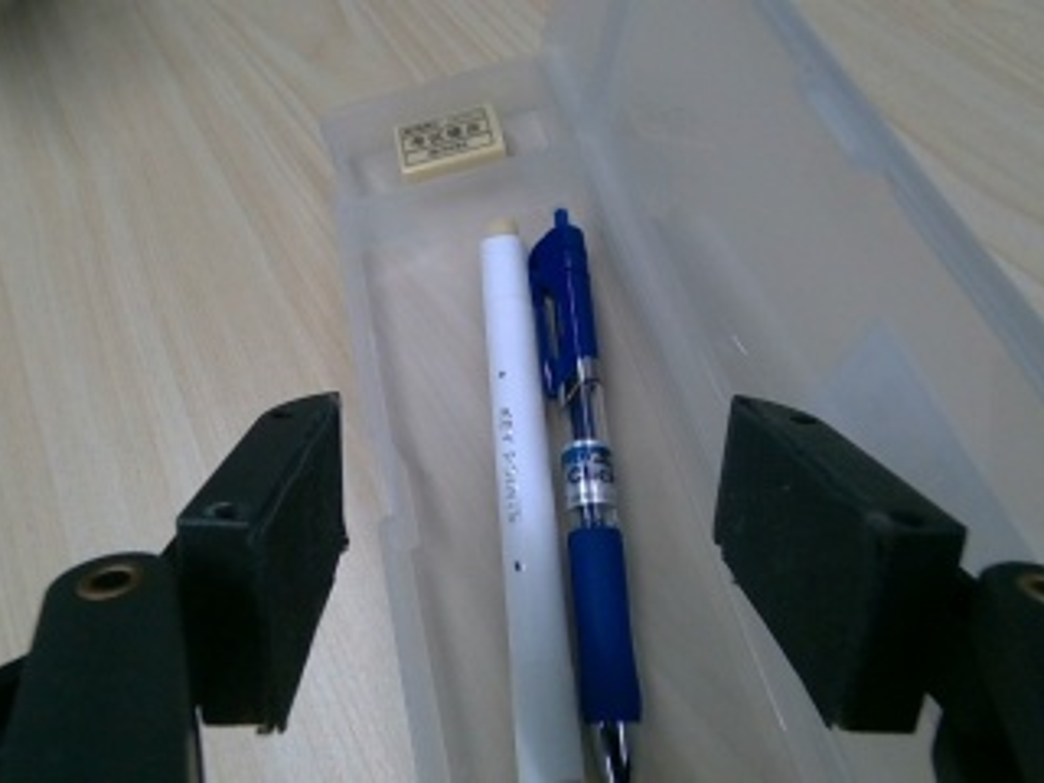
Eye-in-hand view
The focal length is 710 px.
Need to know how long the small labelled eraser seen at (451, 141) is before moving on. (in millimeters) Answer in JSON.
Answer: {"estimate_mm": 32}
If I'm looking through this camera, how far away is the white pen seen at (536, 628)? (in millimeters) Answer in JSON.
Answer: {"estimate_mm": 146}
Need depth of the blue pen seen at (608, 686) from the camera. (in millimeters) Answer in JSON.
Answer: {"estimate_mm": 138}
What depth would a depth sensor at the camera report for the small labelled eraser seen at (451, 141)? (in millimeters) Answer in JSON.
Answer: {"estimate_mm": 218}
